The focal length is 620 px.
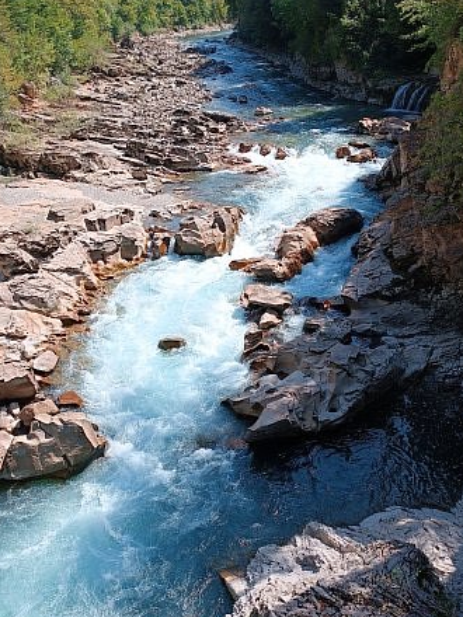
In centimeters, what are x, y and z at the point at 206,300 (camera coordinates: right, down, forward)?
(-58, -19, 1457)

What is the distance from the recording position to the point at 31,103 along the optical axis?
31.4 metres

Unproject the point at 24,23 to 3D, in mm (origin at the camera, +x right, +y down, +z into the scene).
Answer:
(-11745, -16214, 34844)

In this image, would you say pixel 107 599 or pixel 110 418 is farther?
pixel 110 418

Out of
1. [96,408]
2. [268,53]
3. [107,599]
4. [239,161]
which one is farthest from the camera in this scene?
[268,53]

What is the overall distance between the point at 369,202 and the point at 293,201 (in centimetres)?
239

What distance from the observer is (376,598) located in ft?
19.1

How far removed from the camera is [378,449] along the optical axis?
995 cm

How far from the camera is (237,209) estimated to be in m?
18.4

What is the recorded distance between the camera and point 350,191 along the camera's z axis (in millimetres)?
19721

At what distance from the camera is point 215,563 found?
8.31 m

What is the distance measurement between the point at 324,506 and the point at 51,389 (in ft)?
18.4

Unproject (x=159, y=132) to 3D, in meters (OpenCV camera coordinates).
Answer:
(-3.17, -7.73, 26.99)

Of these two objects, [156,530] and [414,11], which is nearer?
[156,530]

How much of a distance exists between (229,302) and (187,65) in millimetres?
39278

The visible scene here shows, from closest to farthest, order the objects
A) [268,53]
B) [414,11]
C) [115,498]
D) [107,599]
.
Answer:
[107,599], [115,498], [414,11], [268,53]

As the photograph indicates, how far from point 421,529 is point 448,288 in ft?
19.0

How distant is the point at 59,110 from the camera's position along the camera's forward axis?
3176cm

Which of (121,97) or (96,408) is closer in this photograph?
(96,408)

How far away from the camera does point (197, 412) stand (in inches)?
439

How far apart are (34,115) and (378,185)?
695 inches

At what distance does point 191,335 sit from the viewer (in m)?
13.3

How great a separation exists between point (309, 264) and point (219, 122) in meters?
15.6
